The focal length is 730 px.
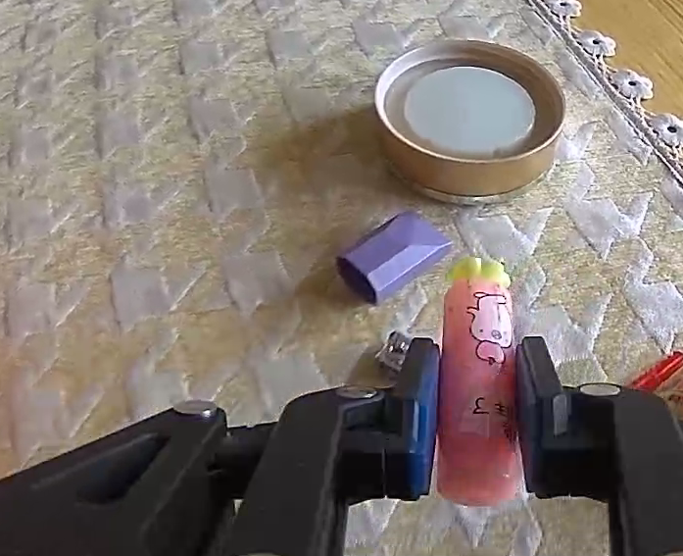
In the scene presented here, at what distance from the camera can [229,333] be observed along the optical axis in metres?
0.247

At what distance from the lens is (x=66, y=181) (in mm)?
294

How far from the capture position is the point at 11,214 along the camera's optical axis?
0.936 ft

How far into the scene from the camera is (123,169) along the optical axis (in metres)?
0.297

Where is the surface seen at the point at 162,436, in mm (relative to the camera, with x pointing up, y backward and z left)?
(-21, -94, 24)

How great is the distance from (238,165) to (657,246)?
16.8 centimetres

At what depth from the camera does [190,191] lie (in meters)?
0.287

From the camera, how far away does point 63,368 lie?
24.2 centimetres

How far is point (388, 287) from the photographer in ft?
0.799

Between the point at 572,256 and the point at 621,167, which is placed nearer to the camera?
the point at 572,256

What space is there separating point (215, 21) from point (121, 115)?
7.8cm

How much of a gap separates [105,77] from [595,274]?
240 mm

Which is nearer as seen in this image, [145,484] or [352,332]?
[145,484]

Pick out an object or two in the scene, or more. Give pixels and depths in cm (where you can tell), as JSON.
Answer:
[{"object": "round gold lid", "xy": [470, 118], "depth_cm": 27.8}, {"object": "pink tube", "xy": [474, 389], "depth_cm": 13.3}, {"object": "purple block", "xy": [395, 264], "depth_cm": 24.4}, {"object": "small metal clip", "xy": [395, 347]}]

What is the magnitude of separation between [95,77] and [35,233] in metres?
0.095

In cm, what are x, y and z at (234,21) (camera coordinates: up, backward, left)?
(12.8, -35.7, 5.8)

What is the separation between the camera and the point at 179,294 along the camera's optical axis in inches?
10.17
